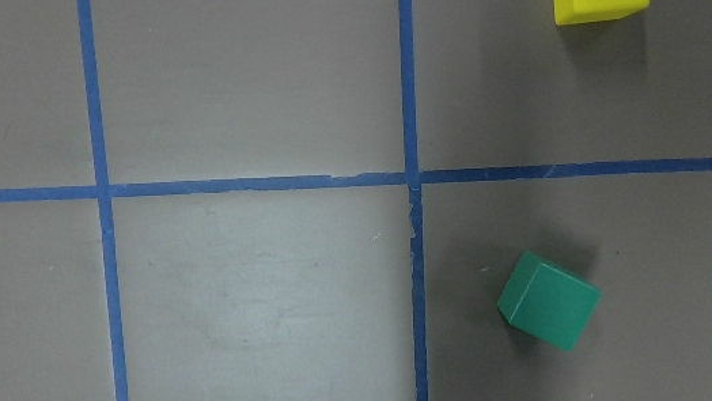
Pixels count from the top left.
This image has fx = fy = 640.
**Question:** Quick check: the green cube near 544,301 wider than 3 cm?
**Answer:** Yep.

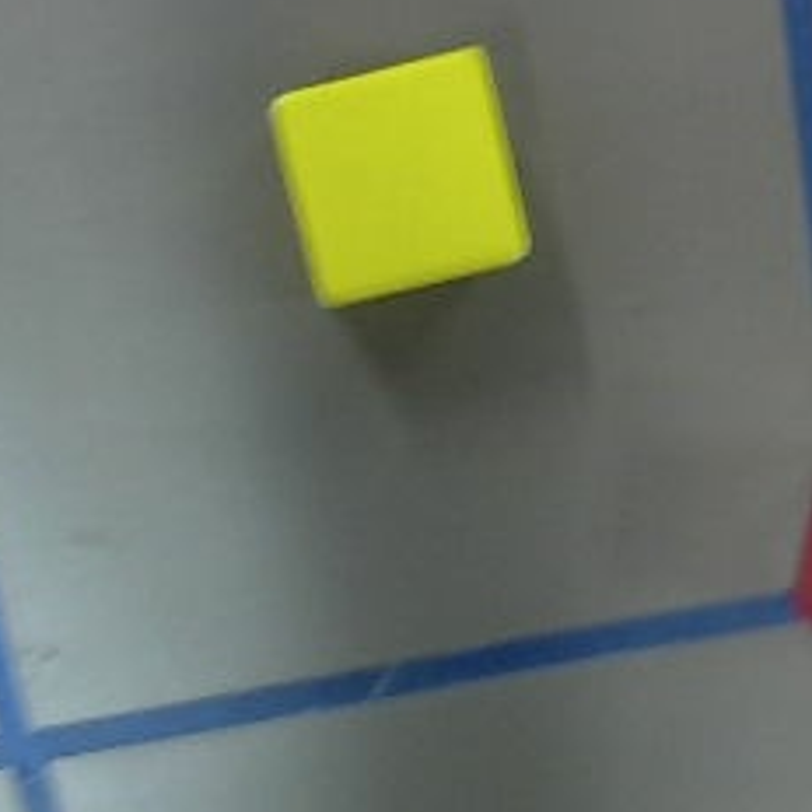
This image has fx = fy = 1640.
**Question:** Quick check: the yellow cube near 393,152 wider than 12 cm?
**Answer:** Nope.

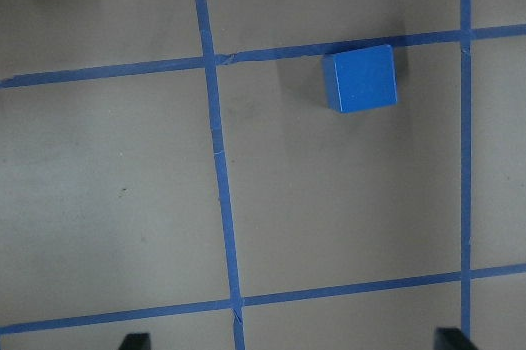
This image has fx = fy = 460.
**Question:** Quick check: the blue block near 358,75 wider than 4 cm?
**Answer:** Yep.

